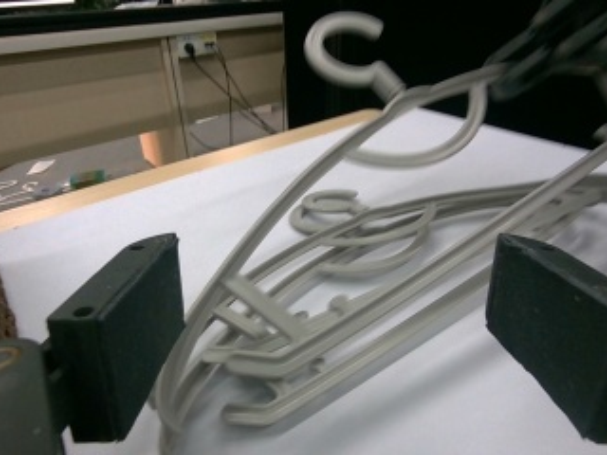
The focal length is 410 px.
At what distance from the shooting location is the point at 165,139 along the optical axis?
6.227ft

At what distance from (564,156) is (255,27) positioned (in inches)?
63.57

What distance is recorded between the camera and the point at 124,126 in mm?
1636

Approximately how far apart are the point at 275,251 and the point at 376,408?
163 mm

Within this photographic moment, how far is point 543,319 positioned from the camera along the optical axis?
8.3 cm

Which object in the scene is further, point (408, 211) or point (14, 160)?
point (14, 160)

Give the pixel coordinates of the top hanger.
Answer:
(429, 105)

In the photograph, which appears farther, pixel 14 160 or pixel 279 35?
pixel 279 35

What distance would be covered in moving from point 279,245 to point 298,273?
0.191ft

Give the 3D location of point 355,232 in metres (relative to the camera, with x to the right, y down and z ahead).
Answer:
(0.045, 0.004, 0.354)

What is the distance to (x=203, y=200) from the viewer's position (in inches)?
16.98

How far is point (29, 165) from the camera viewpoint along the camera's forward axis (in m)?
2.236

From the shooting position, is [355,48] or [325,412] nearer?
[325,412]

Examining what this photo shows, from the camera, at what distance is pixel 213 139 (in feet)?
6.894

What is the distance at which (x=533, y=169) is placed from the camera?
47.3 centimetres

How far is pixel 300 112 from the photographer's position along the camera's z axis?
1632mm

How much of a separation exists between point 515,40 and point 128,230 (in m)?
0.352

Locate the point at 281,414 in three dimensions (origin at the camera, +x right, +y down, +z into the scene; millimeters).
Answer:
(-11, 97, 212)
